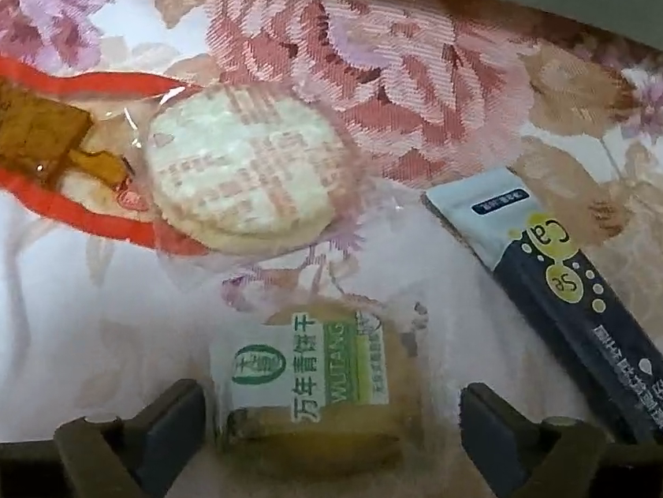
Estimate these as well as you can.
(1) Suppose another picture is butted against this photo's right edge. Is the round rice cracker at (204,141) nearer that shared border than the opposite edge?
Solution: no
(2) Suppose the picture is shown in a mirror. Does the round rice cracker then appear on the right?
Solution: yes
